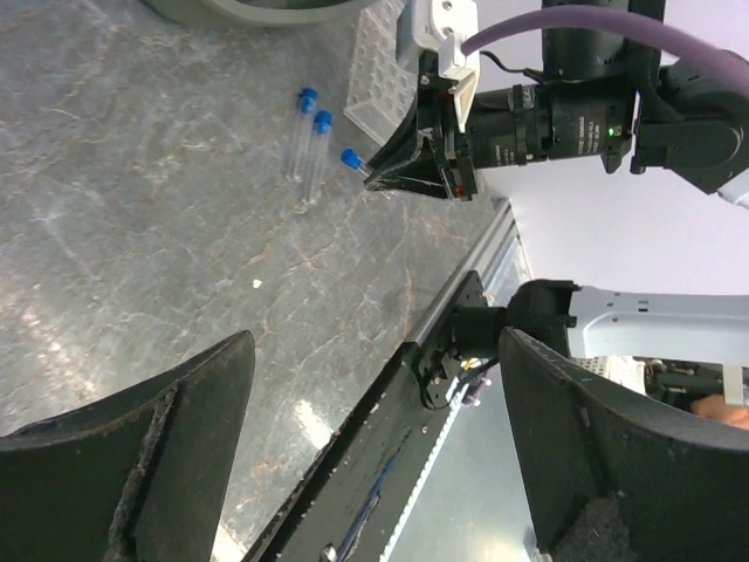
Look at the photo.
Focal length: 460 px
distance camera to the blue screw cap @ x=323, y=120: 39.1 centimeters
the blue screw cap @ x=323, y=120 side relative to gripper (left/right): left
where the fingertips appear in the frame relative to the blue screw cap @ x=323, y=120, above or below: below
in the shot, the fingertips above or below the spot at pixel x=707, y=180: below
